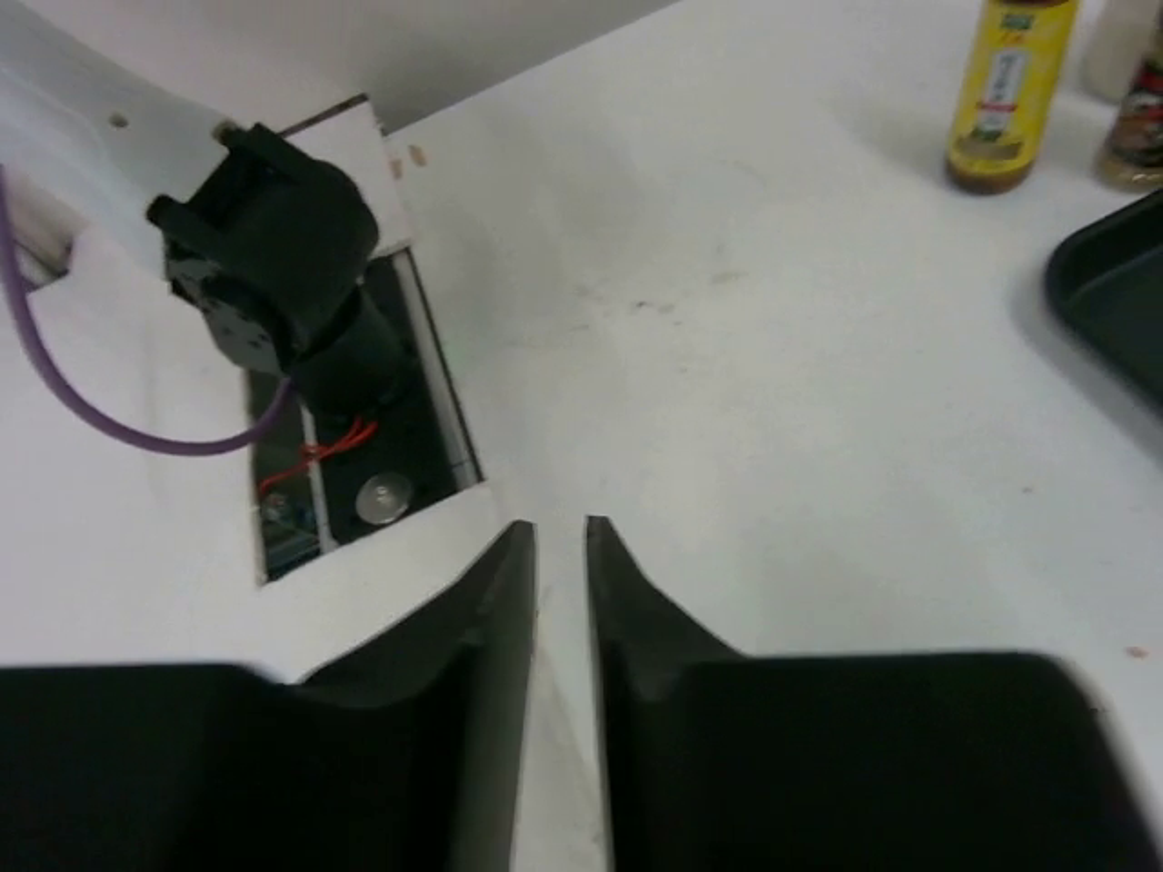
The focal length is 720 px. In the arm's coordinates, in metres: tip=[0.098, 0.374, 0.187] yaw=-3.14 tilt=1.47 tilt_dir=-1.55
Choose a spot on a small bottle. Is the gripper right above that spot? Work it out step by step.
Small bottle: at (1133, 153)
Where the gripper would land: (675, 720)
Offset right in the picture ~ 0.251 m
Offset up in the picture ~ 0.244 m
Picture right, in the arm's axes = (cos(yaw), sin(yaw)) = (cos(-3.14), sin(-3.14)) = (-1.000, -0.002)
Picture up, in the arm's axes = (-sin(yaw), cos(yaw)) = (0.002, -1.000)
Move = offset right * picture right + offset up * picture up = 0.251 * (-1.000, -0.002) + 0.244 * (0.002, -1.000) = (-0.251, -0.245) m
Goal = tip + move = (0.098, 0.374) + (-0.251, -0.245) = (-0.153, 0.129) m
Length of the move = sqrt((-0.251)**2 + (-0.245)**2) = 0.351 m
Lined up (within 0.02 m)? 0.351 >= 0.02, so no
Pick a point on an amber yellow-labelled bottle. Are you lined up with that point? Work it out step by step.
Amber yellow-labelled bottle: at (1023, 35)
Where the gripper would land: (675, 720)
Offset right in the picture ~ 0.189 m
Offset up in the picture ~ 0.255 m
Picture right, in the arm's axes = (cos(yaw), sin(yaw)) = (cos(-3.14), sin(-3.14)) = (-1.000, -0.002)
Picture up, in the arm's axes = (-sin(yaw), cos(yaw)) = (0.002, -1.000)
Move = offset right * picture right + offset up * picture up = 0.189 * (-1.000, -0.002) + 0.255 * (0.002, -1.000) = (-0.188, -0.255) m
Goal = tip + move = (0.098, 0.374) + (-0.188, -0.255) = (-0.090, 0.119) m
Length of the move = sqrt((-0.188)**2 + (-0.255)**2) = 0.317 m
Lined up (within 0.02 m)? 0.317 >= 0.02, so no
